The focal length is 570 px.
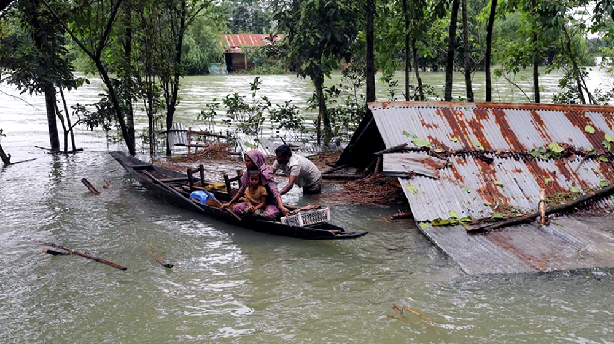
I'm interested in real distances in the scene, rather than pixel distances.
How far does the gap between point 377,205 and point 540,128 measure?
9.49 feet

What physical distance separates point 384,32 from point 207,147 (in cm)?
561

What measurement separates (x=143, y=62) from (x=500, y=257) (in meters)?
10.4

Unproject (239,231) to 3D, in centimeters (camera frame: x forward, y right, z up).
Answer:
(837, -99, -87)

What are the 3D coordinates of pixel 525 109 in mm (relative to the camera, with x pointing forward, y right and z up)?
(9500, 3652, 1053)

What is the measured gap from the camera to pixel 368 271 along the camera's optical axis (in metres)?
6.70

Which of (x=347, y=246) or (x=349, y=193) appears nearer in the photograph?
(x=347, y=246)

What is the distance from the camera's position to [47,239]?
812 centimetres

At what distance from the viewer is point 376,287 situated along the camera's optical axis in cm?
625

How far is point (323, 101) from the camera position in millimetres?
15430

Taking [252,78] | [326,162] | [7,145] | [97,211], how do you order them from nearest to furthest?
[97,211] → [326,162] → [7,145] → [252,78]

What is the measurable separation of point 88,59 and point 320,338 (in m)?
14.4

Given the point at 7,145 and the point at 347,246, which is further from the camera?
the point at 7,145

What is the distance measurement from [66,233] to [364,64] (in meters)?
11.1

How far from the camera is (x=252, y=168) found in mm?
7777

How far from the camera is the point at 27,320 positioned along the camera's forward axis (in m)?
5.60

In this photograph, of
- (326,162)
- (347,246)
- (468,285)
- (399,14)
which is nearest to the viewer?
(468,285)

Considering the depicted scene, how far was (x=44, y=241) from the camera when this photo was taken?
26.3 ft

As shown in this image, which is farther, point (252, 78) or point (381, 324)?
point (252, 78)

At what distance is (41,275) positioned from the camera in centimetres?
674

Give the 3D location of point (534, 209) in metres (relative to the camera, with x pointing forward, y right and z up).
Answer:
(7.86, 3.15, -0.52)

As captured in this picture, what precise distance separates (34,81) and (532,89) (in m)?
24.6

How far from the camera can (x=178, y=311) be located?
577 centimetres
